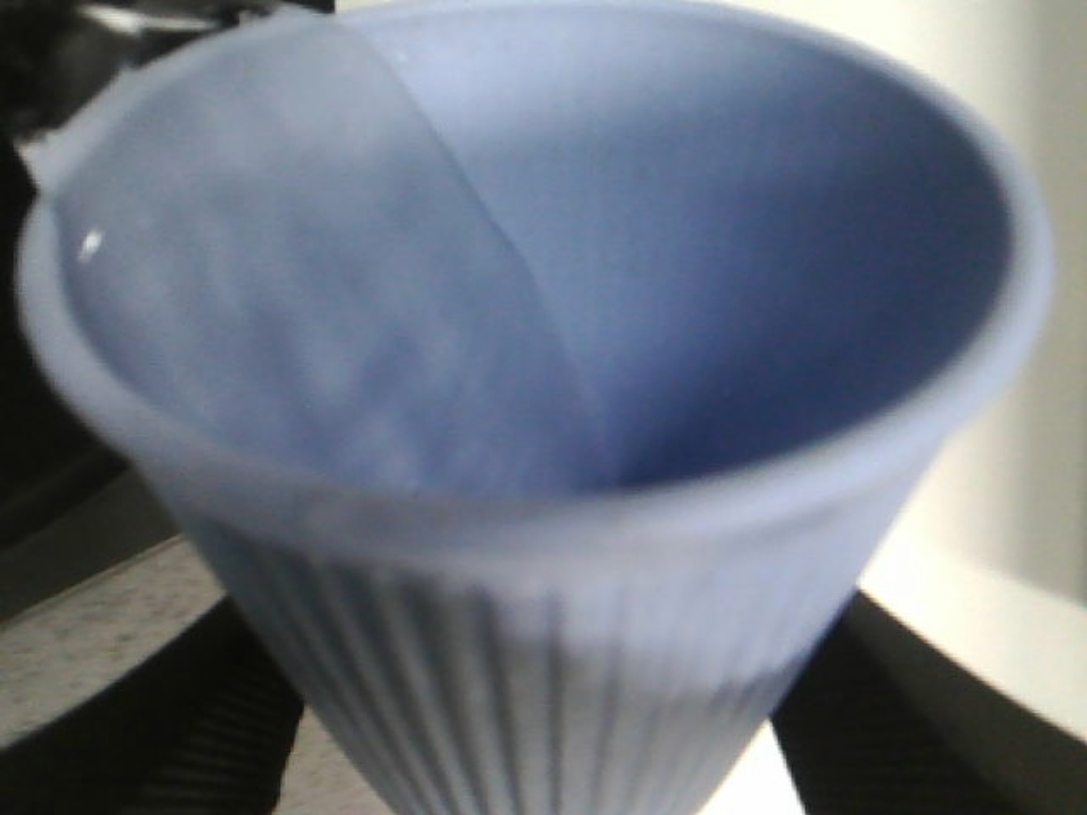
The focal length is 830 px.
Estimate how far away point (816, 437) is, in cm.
11.0
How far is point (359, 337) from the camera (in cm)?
12.6
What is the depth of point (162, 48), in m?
0.171
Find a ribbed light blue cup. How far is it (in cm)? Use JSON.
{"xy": [525, 391], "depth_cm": 14.7}
